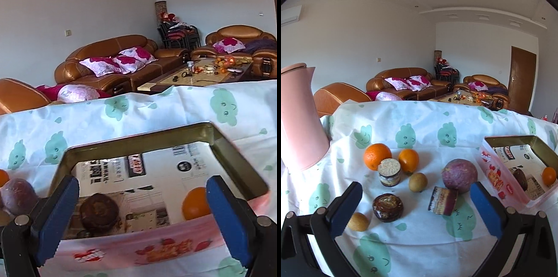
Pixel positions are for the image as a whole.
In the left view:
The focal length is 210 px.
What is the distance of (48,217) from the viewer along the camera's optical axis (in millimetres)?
78

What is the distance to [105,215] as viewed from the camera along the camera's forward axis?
0.621 feet

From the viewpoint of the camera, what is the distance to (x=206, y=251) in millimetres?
156

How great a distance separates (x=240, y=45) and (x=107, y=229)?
11.776 feet

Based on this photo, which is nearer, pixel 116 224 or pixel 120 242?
pixel 120 242

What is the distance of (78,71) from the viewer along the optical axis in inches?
94.63

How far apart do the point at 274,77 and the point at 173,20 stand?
238.1 cm

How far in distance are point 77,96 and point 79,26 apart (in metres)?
1.966

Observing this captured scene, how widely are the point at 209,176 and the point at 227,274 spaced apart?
0.127 metres

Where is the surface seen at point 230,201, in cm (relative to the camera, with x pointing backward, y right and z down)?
(-8.5, 4.1, 2.9)

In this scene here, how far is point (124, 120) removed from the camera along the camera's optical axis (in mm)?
325

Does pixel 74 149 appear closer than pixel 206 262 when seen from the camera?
No

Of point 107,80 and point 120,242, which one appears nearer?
point 120,242

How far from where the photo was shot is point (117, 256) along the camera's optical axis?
146 millimetres

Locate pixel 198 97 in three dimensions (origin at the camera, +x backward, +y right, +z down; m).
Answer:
(-0.322, 0.098, -0.066)

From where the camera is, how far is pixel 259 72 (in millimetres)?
2684

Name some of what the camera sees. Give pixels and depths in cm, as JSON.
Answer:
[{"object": "dark cake", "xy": [99, 211], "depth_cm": 19.0}, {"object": "pink tin box", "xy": [237, 160], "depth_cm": 20.5}]

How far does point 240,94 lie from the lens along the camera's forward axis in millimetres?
305
